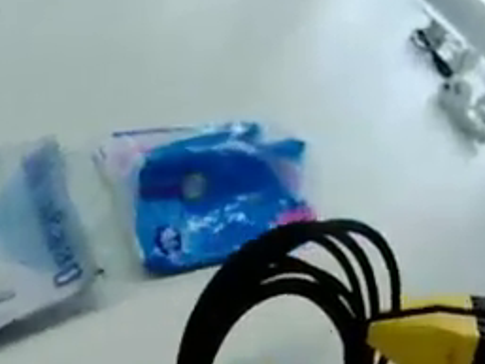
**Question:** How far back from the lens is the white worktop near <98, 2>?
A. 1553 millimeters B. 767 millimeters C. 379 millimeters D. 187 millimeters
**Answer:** C.

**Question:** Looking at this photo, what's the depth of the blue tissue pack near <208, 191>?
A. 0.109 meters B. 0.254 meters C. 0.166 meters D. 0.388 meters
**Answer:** B.

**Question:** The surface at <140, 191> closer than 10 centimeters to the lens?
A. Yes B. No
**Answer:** B.

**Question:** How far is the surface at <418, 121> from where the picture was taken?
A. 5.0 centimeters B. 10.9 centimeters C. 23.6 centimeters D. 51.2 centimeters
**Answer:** D.

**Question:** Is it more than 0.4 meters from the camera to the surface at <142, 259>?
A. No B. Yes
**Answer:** A.

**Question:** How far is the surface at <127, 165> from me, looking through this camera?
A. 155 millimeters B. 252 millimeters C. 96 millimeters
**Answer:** B.

